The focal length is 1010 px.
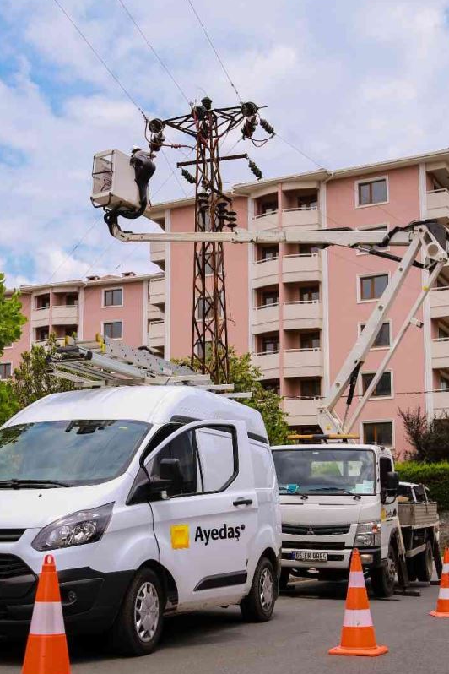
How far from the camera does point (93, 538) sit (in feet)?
25.1

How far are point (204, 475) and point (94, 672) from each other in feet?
8.92

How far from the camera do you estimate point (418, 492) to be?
19.6m

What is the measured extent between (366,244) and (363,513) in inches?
332

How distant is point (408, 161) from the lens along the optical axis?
5018 centimetres

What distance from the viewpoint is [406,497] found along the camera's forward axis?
58.6 feet

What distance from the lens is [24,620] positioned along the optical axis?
736 centimetres

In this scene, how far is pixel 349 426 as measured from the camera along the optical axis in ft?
73.9

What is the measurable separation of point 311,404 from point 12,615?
42.9m

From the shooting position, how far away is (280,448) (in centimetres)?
1656

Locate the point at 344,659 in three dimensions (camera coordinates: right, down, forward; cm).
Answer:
(98, 261, 804)

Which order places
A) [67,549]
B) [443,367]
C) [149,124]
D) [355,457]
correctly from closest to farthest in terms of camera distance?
[67,549] → [355,457] → [149,124] → [443,367]

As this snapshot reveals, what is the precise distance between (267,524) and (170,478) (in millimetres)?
2598

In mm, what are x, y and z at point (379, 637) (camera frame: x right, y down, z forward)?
(1520, 2942, 9737)

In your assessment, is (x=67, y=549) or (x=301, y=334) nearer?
(x=67, y=549)

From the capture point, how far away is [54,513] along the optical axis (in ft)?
25.1

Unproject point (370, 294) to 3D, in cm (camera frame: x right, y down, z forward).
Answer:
(738, -214, 5096)

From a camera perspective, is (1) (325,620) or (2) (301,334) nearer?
(1) (325,620)

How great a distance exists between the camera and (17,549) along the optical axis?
24.4ft

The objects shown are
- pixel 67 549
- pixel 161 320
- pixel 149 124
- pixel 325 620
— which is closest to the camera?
pixel 67 549

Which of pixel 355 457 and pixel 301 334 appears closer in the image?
pixel 355 457

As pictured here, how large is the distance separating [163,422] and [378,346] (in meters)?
42.0

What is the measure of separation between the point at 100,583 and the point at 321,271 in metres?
45.1
